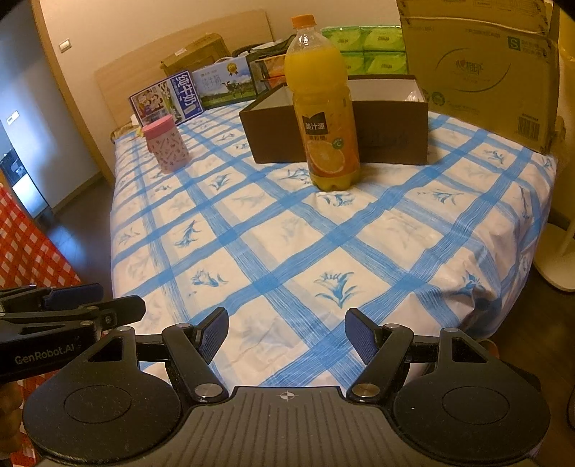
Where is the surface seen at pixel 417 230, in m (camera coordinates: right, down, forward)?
(0.165, -0.023, 0.314)

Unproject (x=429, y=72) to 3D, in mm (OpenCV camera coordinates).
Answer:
(362, -448, 502)

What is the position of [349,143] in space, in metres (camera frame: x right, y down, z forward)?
(0.092, -0.154, 0.368)

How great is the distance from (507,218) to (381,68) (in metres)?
0.575

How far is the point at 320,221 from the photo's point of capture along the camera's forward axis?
0.371m

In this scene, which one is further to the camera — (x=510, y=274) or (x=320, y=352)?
(x=510, y=274)

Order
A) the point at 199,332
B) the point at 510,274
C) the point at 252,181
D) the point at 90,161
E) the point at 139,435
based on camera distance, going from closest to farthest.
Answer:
the point at 139,435, the point at 199,332, the point at 510,274, the point at 252,181, the point at 90,161

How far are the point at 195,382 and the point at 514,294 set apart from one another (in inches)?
18.16

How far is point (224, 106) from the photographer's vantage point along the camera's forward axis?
3.362 feet

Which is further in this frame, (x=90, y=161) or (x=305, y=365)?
(x=90, y=161)

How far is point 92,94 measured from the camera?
4.031 feet

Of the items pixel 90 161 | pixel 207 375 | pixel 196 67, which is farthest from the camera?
pixel 90 161

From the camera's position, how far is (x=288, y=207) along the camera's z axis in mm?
407

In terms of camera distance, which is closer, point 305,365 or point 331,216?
point 305,365

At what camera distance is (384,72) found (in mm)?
612

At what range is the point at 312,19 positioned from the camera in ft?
0.846

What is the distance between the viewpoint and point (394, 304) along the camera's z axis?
9.77 inches

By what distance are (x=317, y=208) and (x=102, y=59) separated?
1.894m

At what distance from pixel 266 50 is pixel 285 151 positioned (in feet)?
4.531

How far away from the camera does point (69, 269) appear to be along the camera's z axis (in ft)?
2.251

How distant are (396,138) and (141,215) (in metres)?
0.516

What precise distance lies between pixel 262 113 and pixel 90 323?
0.445 m

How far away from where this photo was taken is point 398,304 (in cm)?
24.5
